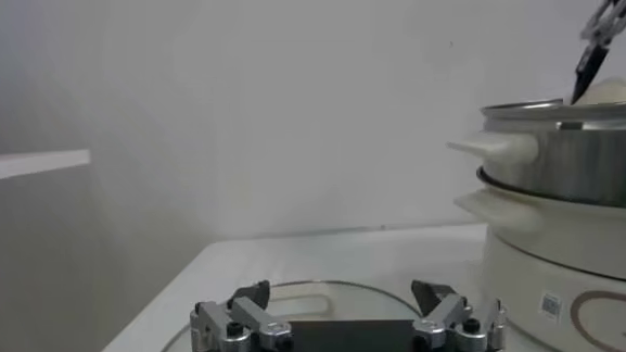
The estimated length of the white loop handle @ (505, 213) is 85 mm.
